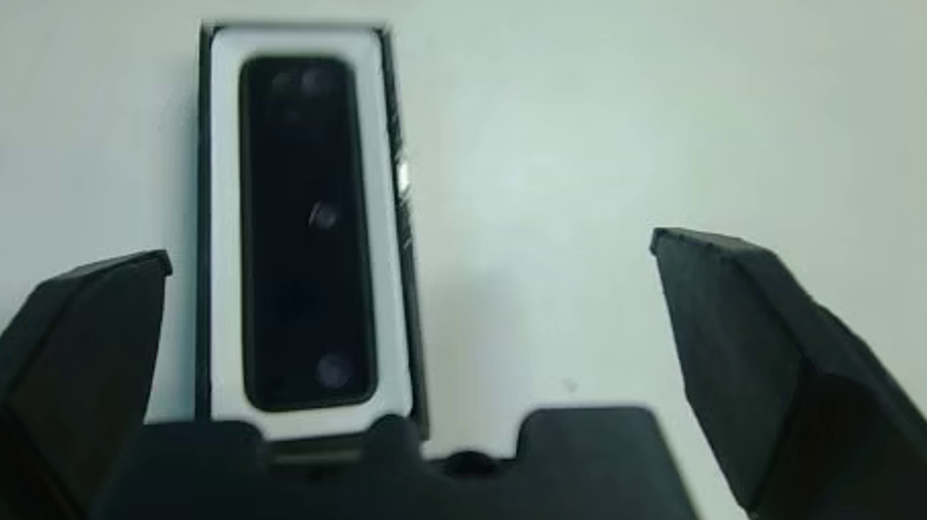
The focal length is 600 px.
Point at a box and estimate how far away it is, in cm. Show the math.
Position in the image: (216, 315)
Opposite edges: (198, 239), (411, 239)
Size in the image = 411 - 198 = 213 px
True size: about 4.8 cm
Depth = focal length * true size / size in the image = 600 * 4.8 / 213 = 13.5 cm
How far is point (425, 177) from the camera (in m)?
0.17
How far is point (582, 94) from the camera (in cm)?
18.4
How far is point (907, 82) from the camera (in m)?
0.20
